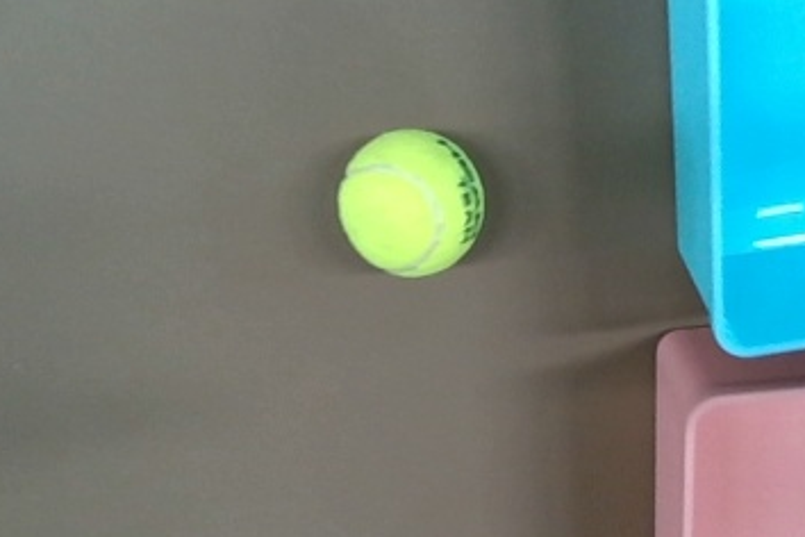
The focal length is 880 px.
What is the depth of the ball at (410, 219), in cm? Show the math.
Actual span ≈ 6.3 cm
Edges: (410, 130), (410, 276)
Apparent span = 276 - 130 = 146 px
Distance = focal length × actual span / apparent span = 880 × 6.3 / 146 = 38.0 cm
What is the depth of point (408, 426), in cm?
49.1
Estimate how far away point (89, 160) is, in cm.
42.7
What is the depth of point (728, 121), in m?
0.429
